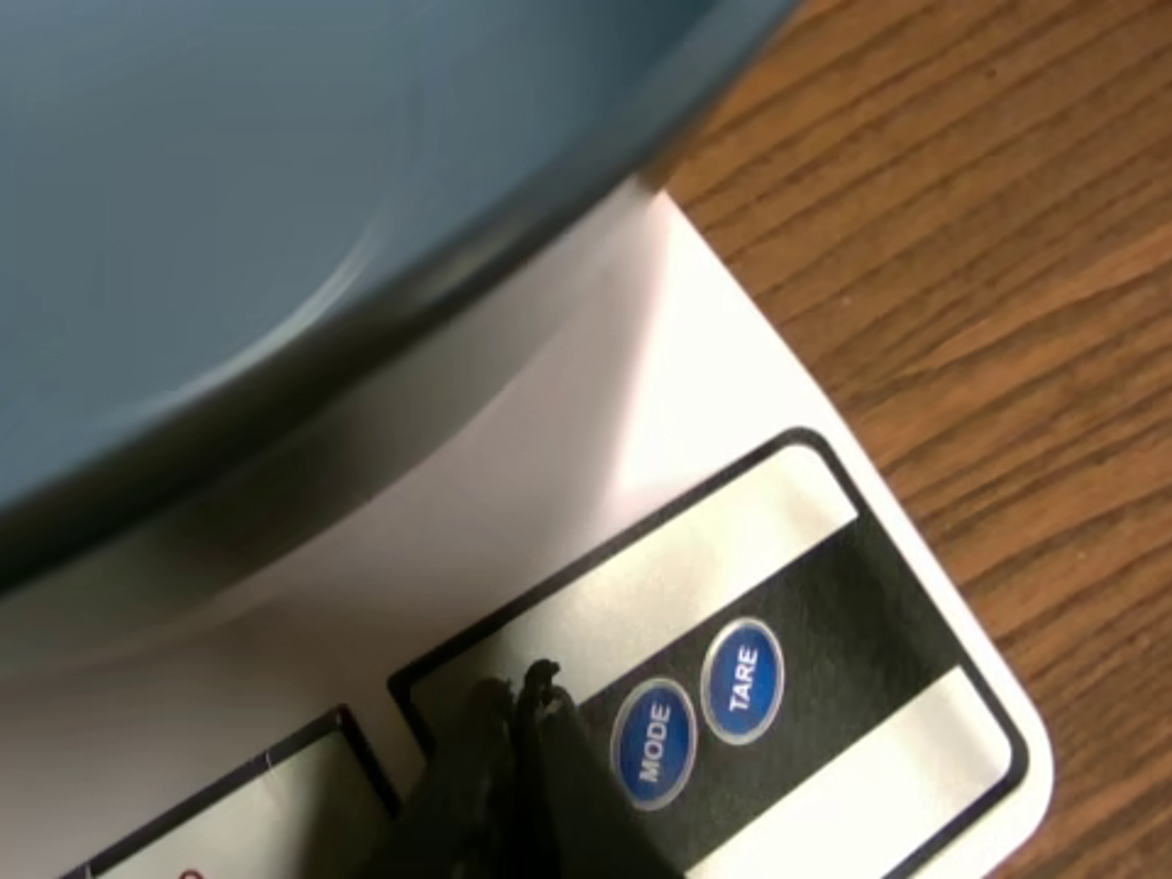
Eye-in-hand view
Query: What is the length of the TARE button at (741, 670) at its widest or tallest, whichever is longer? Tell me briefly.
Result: 1.6 centimeters or so.
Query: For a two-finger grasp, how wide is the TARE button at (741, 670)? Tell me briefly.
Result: Roughly 1.1 centimeters.
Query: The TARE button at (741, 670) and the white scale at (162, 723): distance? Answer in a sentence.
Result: It's about 7.2 centimeters.
